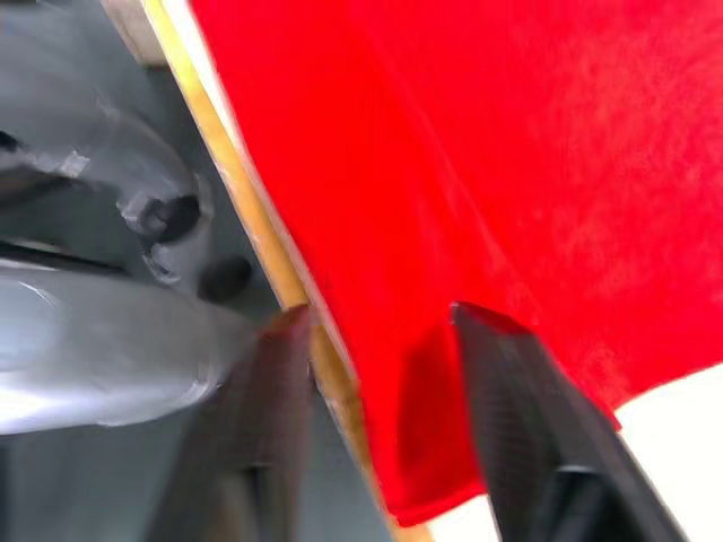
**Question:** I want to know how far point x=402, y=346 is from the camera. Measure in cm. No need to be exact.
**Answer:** About 11 centimetres

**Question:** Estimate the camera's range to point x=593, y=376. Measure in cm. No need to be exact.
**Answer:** About 11 centimetres

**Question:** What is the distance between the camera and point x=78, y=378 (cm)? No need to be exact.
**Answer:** About 27 centimetres

